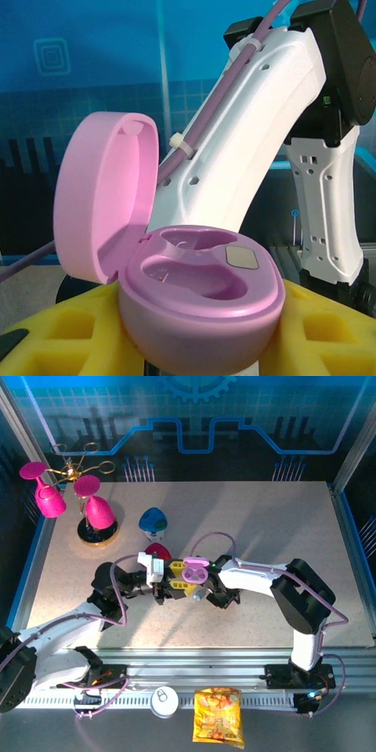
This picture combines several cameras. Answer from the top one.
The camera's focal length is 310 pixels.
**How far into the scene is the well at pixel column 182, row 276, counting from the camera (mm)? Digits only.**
81

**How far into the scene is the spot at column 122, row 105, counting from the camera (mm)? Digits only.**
686

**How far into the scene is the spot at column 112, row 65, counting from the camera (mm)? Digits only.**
663

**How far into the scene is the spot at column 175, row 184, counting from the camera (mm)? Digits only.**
175

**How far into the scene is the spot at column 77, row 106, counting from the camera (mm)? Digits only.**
694

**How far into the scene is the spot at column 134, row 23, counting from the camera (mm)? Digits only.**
635

